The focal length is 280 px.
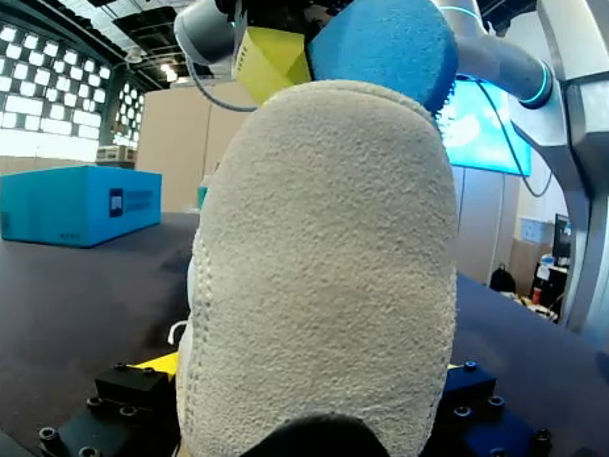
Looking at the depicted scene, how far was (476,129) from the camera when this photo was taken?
1511 mm

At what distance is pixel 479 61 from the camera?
347 millimetres

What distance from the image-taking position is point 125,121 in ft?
16.29

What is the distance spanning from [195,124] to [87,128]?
4.17 metres

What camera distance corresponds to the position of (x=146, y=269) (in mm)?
314

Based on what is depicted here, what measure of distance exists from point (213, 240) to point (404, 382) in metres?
0.04

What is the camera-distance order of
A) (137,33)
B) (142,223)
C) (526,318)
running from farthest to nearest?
(137,33), (142,223), (526,318)

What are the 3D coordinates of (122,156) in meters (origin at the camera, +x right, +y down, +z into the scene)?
(-2.606, -1.088, 3.311)

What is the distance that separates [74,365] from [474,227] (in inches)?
109.35

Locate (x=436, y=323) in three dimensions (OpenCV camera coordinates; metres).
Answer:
(0.025, 0.018, 0.046)

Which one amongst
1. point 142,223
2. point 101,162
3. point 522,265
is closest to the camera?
point 142,223

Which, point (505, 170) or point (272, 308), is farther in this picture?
point (505, 170)

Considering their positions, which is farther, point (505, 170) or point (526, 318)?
point (505, 170)

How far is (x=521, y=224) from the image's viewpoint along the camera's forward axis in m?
2.24

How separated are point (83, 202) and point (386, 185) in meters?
0.49

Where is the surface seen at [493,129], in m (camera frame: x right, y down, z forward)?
(1.236, -0.663, 1.431)

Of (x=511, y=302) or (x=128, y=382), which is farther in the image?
(x=511, y=302)

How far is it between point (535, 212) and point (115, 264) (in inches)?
124.06

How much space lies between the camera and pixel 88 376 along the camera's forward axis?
10.7cm

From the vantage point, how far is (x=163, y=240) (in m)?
0.49

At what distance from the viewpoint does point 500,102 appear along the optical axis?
1.35m

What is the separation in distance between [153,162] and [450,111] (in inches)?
102.32

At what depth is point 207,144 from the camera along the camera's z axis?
2.34 metres
